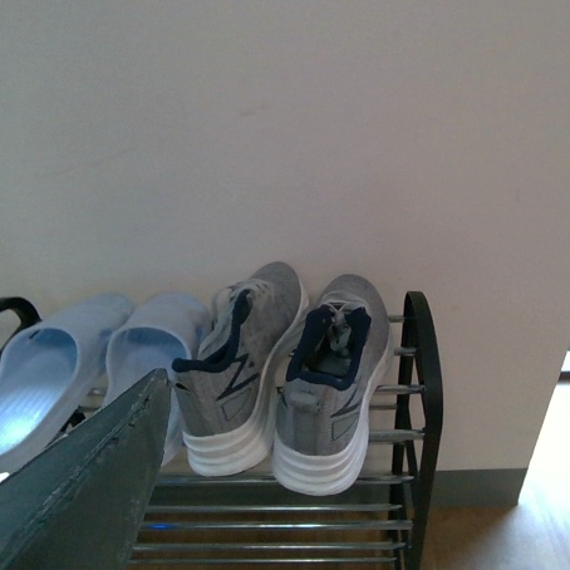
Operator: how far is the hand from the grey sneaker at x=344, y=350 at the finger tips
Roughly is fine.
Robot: 34 cm
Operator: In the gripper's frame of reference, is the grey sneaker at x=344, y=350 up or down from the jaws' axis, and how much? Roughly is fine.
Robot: 21 cm down
